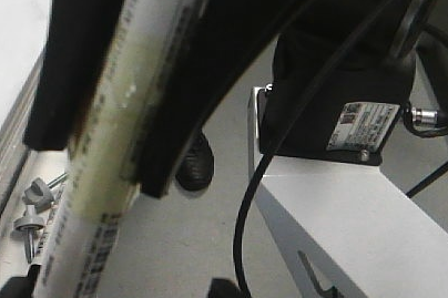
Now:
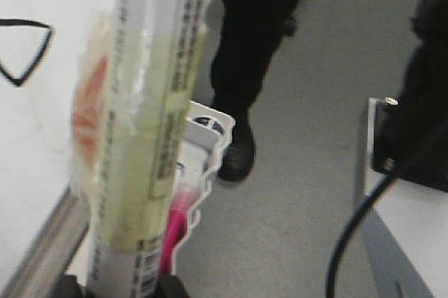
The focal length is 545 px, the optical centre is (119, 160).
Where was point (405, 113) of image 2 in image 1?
[279, 96]
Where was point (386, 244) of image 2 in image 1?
[283, 218]
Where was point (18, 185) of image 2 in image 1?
out of view
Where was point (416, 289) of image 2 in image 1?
[316, 255]
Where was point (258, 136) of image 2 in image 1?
hidden
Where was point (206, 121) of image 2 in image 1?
hidden
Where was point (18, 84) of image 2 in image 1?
out of view
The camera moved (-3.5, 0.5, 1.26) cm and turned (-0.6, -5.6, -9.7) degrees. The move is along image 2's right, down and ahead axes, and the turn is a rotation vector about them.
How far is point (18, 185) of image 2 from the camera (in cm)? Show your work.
In image 1: out of view, so can't triangulate
Depth by eye ≈ 23.3 cm
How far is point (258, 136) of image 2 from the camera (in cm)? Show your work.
In image 1: hidden, so can't triangulate
Depth by eye ≈ 154.8 cm
